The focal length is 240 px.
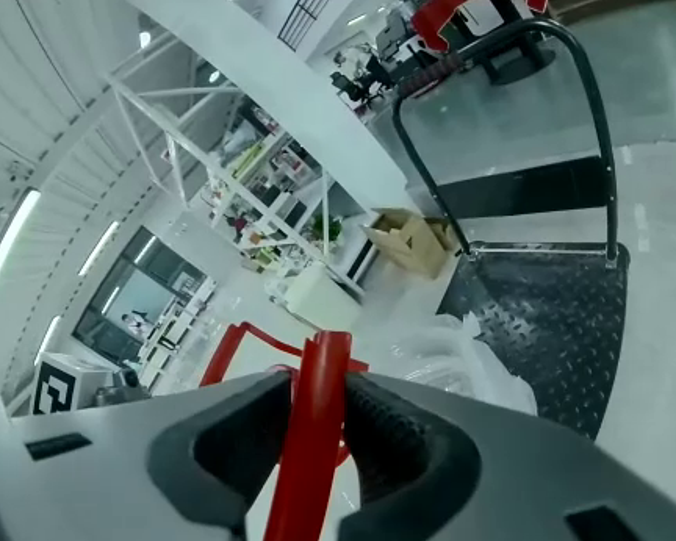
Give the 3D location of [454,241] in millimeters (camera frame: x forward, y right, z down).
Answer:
(1173, 610, -146)

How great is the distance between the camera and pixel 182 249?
4.845m

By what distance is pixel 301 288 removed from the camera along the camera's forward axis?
4.175ft

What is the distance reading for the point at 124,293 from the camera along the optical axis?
4.388m

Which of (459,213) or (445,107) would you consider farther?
(445,107)

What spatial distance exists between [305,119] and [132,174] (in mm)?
4181

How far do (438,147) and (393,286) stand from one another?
0.979 m

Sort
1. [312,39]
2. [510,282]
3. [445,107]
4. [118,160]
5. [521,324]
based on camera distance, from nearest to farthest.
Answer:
[521,324]
[510,282]
[445,107]
[118,160]
[312,39]

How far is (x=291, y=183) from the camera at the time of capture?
9.764ft

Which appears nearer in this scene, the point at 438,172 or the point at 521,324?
the point at 521,324

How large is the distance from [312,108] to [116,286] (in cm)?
617.5

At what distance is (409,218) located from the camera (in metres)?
1.101

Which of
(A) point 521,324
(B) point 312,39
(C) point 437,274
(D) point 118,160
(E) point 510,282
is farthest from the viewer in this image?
(B) point 312,39

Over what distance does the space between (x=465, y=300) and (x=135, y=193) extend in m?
5.735

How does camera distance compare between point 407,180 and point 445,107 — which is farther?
point 445,107

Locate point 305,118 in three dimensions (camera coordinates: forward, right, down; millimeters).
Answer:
(1045, -153, -763)

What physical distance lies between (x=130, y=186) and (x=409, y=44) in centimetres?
505.4

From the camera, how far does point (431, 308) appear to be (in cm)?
110.2

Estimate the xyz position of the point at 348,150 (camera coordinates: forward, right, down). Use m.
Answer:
(1.163, 0.059, -0.630)

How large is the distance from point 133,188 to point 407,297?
522.5cm

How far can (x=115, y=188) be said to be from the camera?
291.3cm

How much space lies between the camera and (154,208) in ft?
14.514

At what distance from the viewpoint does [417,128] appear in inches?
75.04
